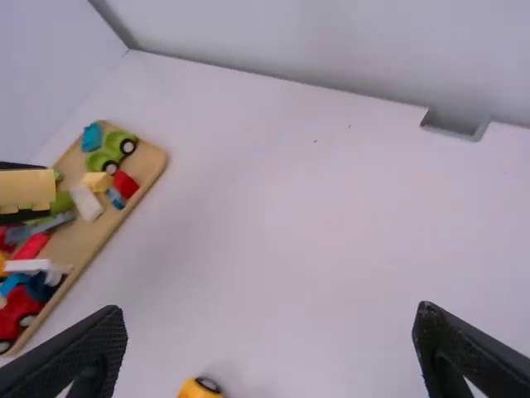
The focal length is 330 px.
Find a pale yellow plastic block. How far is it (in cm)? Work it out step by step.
Position in the image: (21, 186)
Edges: (27, 170), (28, 203)
Span in pixels = sqrt((28 - 27)**2 + (203 - 170)**2) = 33 px
Physical span ~ 2.0 cm
Depth = focal length * physical span / span in pixels = 330 * 2.0 / 33 = 20.0 cm
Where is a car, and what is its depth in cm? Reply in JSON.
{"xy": [114, 145], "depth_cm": 56.1}
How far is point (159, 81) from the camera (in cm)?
66.4
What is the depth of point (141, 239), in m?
0.466
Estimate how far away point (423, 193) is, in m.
0.343
